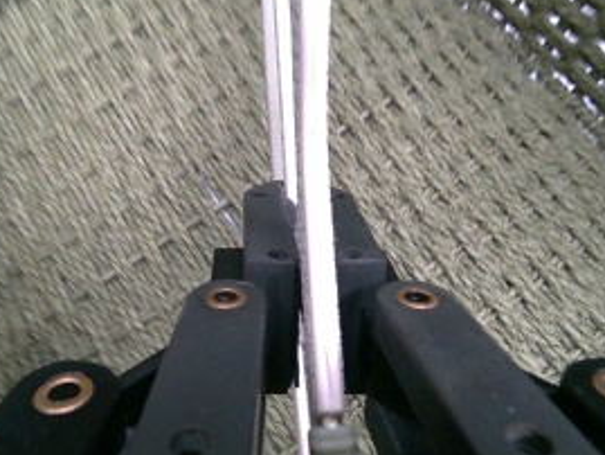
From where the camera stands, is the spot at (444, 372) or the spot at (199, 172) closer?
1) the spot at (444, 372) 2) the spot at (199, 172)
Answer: 1) the spot at (444, 372)
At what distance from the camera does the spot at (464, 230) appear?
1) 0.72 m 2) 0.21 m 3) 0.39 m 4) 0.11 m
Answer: 2) 0.21 m
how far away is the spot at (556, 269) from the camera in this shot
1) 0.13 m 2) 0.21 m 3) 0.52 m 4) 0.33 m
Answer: 2) 0.21 m
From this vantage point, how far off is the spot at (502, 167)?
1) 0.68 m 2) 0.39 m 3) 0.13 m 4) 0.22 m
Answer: 4) 0.22 m
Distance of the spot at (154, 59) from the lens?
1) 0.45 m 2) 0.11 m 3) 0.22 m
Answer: 3) 0.22 m
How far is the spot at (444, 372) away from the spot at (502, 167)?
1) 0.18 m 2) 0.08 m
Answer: 1) 0.18 m
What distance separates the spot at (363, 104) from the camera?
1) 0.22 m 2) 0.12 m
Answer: 1) 0.22 m
